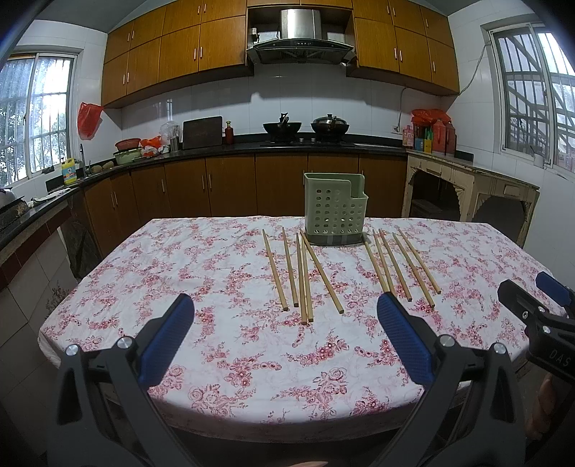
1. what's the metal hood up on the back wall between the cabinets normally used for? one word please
ventilation
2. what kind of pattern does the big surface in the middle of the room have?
it's white with a scattered pinkish-red floral-looking print.
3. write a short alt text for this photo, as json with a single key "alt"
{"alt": "a kitchen with brown cabinets and a large patterned surface holding a green basket and several thin sticks"}
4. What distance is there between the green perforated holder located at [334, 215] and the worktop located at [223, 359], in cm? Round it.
34
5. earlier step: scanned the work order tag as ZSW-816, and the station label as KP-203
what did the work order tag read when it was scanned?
it read ZSW-816
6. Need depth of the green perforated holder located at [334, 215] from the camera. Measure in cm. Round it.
44
